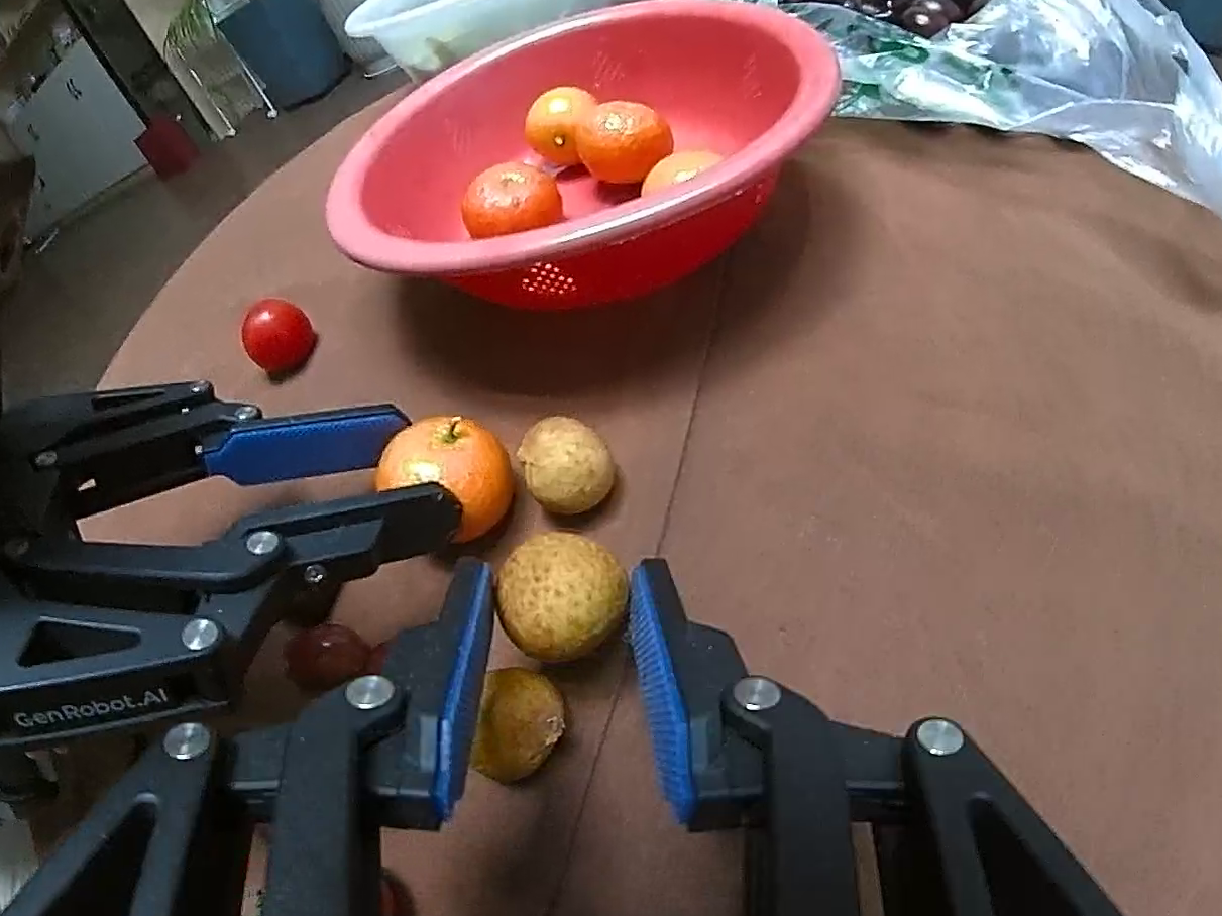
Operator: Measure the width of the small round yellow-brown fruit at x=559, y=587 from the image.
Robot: In reality, the small round yellow-brown fruit at x=559, y=587 is 27 mm wide.
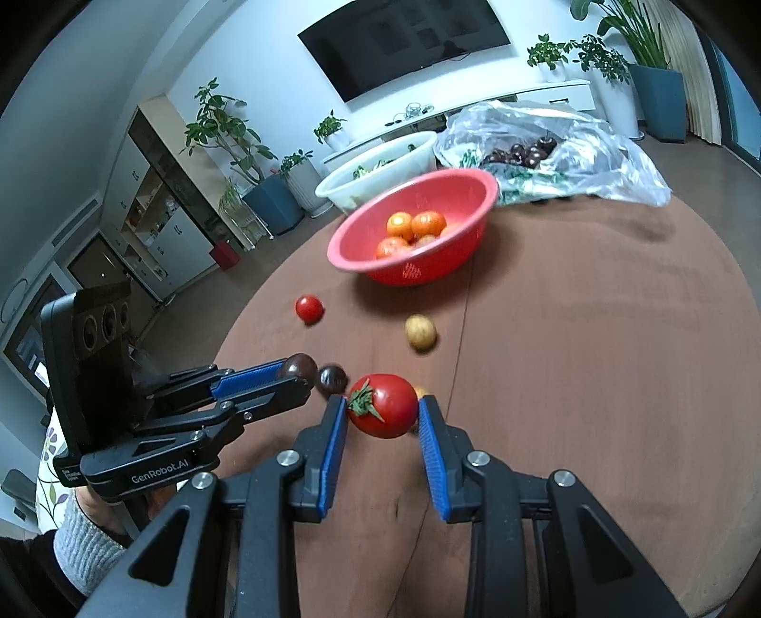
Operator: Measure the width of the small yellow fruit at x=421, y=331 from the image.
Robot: In reality, the small yellow fruit at x=421, y=331 is 22 mm wide.
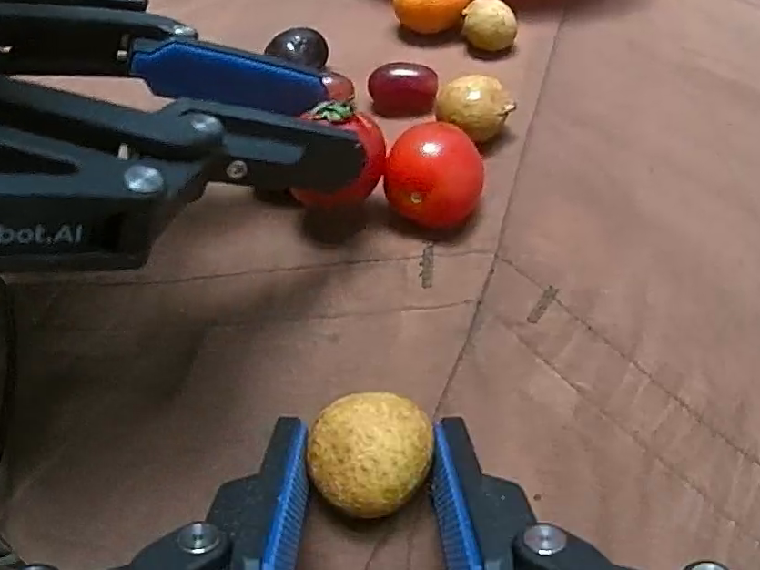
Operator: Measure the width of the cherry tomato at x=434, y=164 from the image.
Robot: In reality, the cherry tomato at x=434, y=164 is 30 mm wide.
